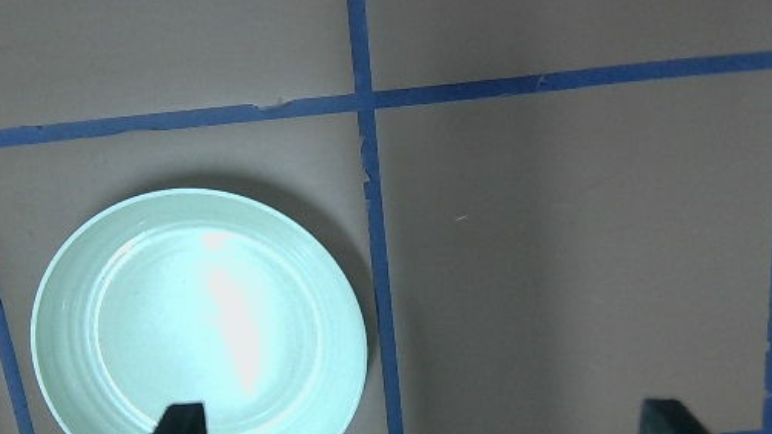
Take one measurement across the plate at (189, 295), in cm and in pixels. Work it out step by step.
Physical span ≈ 19.6 cm
Edge pixels: (36, 301), (362, 381)
Apparent span = √((362 − 36)² + (381 − 301)²) = 336 px
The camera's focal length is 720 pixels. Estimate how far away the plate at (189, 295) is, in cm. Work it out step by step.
Depth = focal length × physical span / apparent span = 720 × 19.6 / 336 = 42.0 cm
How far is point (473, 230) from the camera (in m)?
0.426
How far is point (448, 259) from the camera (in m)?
0.431
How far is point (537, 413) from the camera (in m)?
0.457
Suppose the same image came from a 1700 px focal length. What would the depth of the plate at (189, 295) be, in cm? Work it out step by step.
Depth = focal length × physical span / apparent span = 1700 × 19.6 / 336 = 99.2 cm
